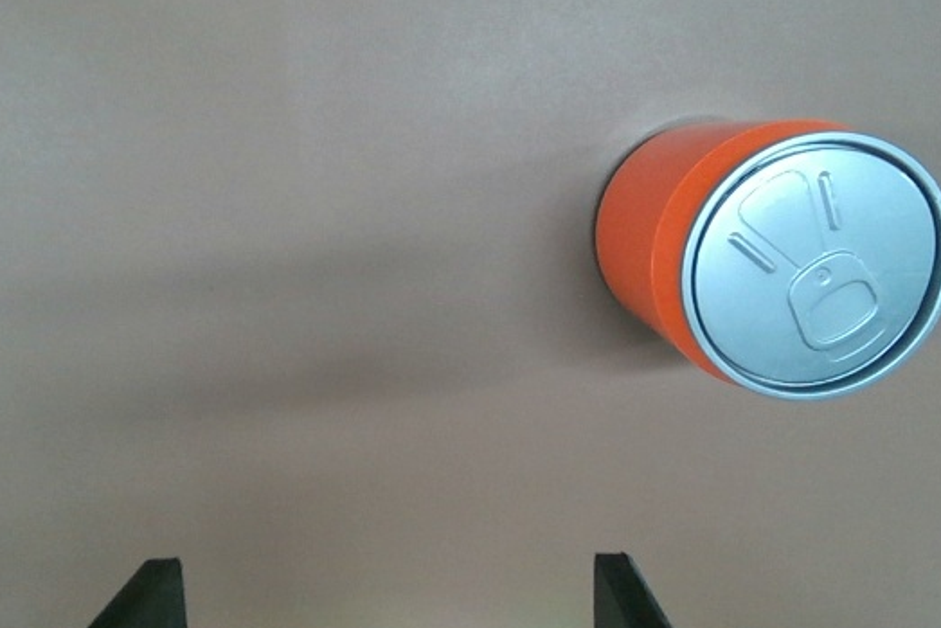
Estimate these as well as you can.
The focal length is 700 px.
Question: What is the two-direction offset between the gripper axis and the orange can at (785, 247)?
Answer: 22.4 centimeters to the right, 6.9 centimeters up

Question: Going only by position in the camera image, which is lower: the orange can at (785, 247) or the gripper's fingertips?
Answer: The gripper's fingertips

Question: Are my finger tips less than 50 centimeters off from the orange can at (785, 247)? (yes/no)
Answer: Yes

